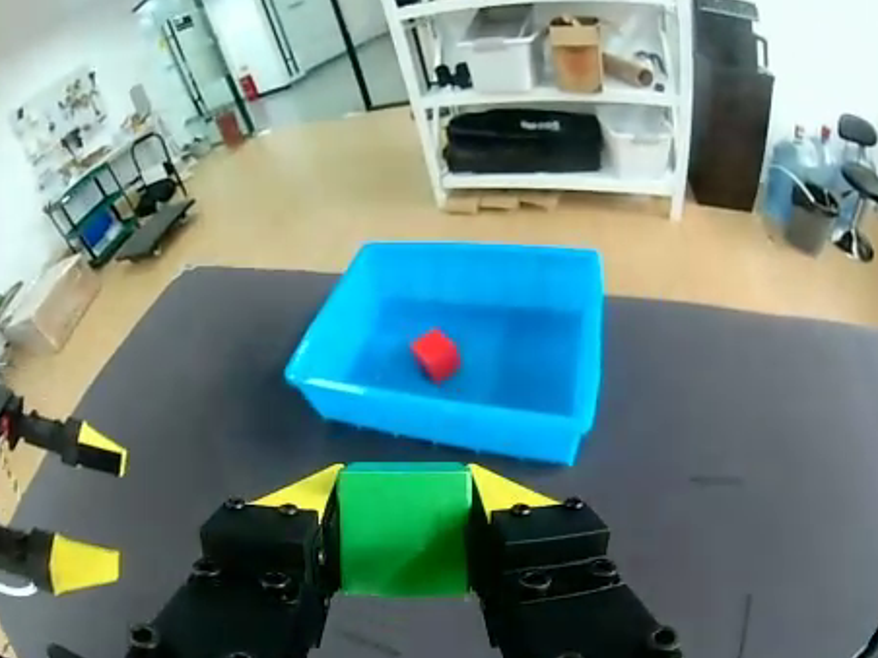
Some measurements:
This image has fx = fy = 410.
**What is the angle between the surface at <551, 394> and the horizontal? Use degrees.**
2 degrees

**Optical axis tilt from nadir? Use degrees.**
43 degrees

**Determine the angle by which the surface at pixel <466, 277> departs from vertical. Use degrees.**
4 degrees

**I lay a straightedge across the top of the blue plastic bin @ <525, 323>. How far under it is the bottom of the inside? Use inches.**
3 in

